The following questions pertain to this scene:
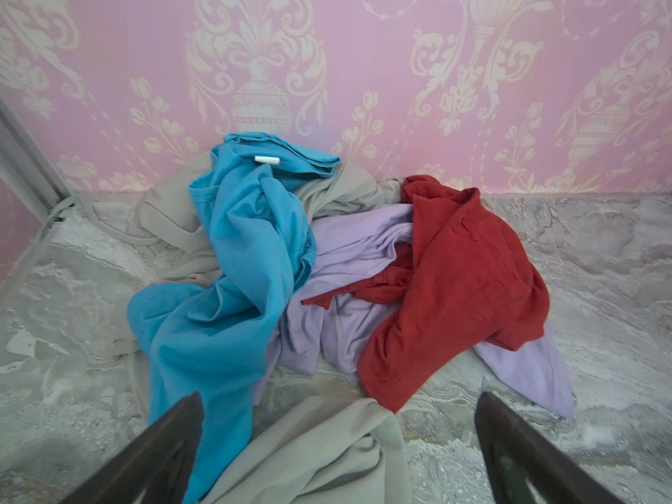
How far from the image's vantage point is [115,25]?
0.31m

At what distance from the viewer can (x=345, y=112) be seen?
15.91 inches

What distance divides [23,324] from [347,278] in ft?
1.12

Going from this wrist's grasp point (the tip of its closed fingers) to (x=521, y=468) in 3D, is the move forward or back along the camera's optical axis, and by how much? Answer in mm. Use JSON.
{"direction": "back", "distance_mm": 21}

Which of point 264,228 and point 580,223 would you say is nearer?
point 264,228

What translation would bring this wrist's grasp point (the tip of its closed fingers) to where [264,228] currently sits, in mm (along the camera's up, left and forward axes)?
(67, 58, 135)

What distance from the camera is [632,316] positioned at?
14.83 inches

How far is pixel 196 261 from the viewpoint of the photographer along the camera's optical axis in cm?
32.9

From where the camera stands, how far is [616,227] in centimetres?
49.2

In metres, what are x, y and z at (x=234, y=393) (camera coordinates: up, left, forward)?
(-0.096, 0.074, 0.208)

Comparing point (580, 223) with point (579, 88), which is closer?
point (579, 88)

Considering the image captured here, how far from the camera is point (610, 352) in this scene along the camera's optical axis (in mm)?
341

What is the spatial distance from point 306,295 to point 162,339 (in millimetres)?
145

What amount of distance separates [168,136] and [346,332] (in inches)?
14.10

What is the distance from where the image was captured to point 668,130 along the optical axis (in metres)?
0.49

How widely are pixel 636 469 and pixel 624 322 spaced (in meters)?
0.18

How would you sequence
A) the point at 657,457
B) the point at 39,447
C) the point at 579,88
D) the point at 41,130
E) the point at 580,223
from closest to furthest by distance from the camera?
1. the point at 39,447
2. the point at 657,457
3. the point at 41,130
4. the point at 579,88
5. the point at 580,223

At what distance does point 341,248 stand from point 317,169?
96 millimetres

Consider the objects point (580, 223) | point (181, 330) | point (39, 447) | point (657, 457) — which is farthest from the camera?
point (580, 223)

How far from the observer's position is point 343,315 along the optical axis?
0.31 m

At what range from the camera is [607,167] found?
0.54 metres

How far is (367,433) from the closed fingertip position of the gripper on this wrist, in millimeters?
175

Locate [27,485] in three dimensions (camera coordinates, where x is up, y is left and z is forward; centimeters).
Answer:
(-16.9, 23.9, 22.4)

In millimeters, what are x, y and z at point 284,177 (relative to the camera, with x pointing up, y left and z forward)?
(85, 63, 344)

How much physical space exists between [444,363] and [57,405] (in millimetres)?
365

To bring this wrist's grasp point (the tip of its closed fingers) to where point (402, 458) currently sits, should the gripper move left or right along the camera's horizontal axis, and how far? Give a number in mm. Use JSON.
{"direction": "right", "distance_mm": 58}

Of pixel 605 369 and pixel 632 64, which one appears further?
pixel 632 64
